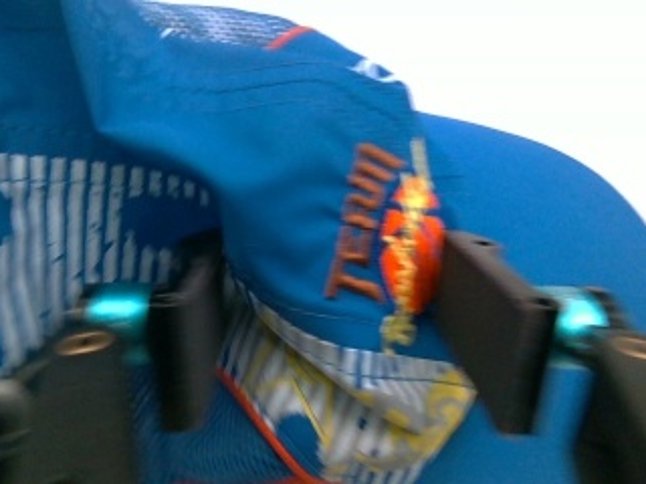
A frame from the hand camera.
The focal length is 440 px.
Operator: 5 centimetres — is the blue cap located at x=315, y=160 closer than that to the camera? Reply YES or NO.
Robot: NO
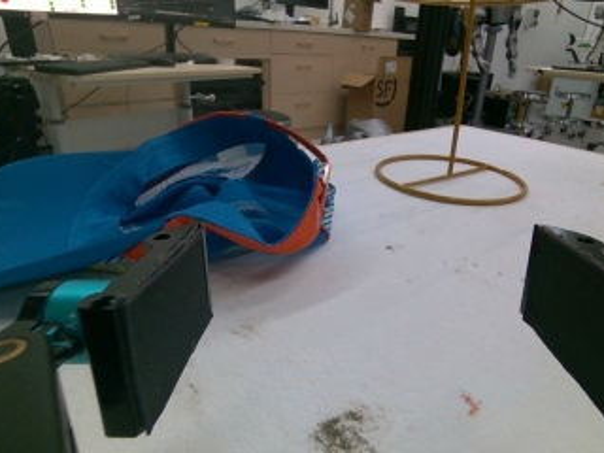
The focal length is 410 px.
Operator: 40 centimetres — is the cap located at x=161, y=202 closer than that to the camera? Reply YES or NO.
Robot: YES
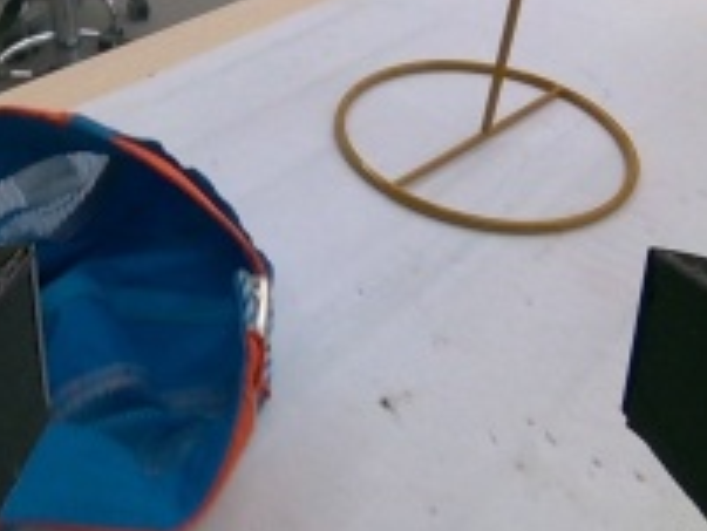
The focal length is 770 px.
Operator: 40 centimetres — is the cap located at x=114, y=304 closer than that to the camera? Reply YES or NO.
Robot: YES
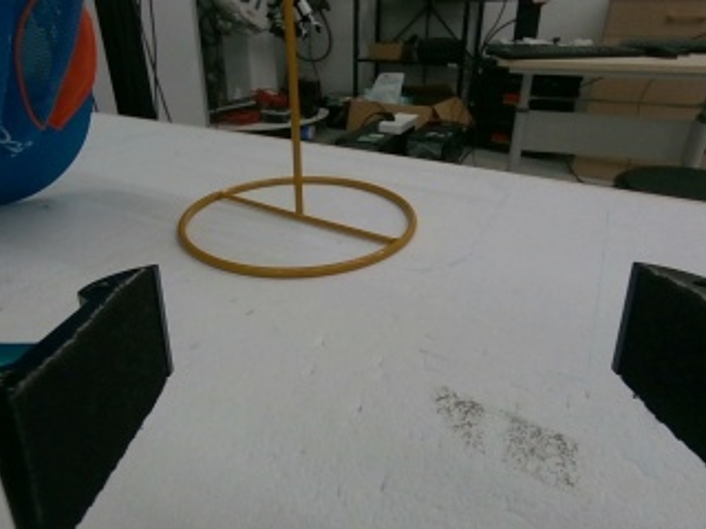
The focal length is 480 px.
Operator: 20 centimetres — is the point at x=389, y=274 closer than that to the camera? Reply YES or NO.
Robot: NO
